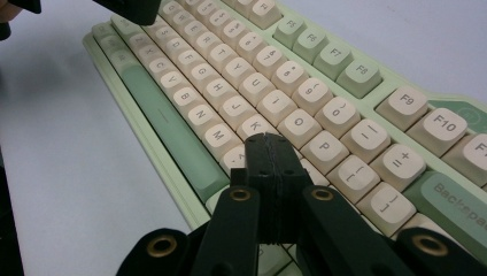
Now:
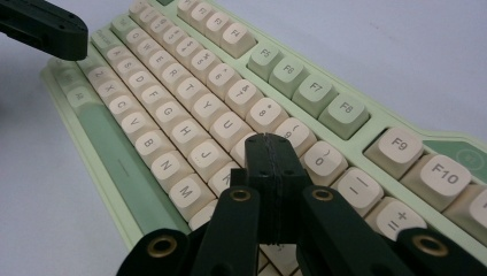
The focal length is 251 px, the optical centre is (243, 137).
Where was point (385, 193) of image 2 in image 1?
[392, 141]
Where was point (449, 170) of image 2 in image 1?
[449, 120]
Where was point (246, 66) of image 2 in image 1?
[272, 36]
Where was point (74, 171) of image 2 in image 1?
[112, 125]
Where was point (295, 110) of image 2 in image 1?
[316, 73]
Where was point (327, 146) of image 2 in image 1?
[343, 100]
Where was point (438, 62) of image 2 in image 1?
[449, 43]
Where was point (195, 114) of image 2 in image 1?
[226, 74]
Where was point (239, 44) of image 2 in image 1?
[267, 16]
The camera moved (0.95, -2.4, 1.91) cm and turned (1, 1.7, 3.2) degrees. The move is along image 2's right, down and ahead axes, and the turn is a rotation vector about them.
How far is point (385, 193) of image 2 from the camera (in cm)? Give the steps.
In image 1: (392, 141)
Lens distortion: small
With the camera's turn undone = (392, 141) rotated by (-1, -1.7, -3.2) degrees = (382, 137)
Disparity in y = 137 - 193 = -56 px
Pixels from centre = 137 - 137 = 0 px
Depth = (focal length * move down - pixels from centre * move ahead) / disparity = (251 * (-2.4) - 0 * 1.91) / (-56) = (-602.4 - 0) / (-56) = -602.4 / (-56) = 10.8 cm
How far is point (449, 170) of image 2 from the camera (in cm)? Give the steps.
In image 1: (449, 120)
Lens distortion: small
With the camera's turn undone = (449, 120) rotated by (-1, -1.7, -3.2) degrees = (435, 114)
Disparity in y = 114 - 170 = -56 px
Pixels from centre = 114 - 137 = -23 px
Depth = (focal length * move down - pixels from centre * move ahead) / disparity = (251 * (-2.4) - (-23) * 1.91) / (-56) = (-602.4 - (-43.93)) / (-56) = -558.47 / (-56) = 10.0 cm
